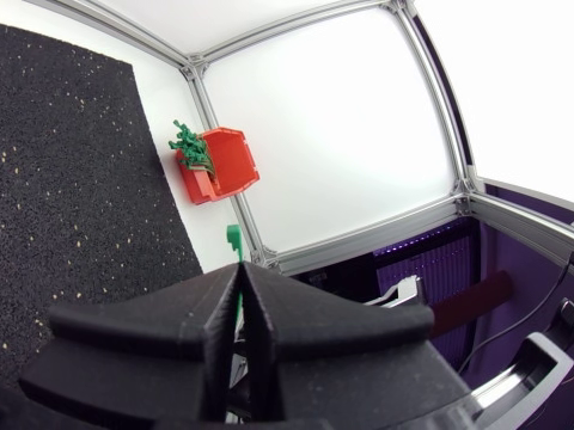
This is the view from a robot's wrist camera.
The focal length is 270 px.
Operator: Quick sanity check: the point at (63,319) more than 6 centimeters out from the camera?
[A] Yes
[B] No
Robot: [B]
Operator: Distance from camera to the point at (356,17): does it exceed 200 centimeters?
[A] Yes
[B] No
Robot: [B]
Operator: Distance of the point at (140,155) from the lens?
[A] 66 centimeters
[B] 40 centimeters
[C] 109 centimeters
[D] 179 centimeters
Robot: [B]
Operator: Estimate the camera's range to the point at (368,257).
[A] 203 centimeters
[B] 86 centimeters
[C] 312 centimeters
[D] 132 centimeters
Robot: [A]
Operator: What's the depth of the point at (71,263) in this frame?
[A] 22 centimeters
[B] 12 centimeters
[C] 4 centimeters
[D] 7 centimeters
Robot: [A]
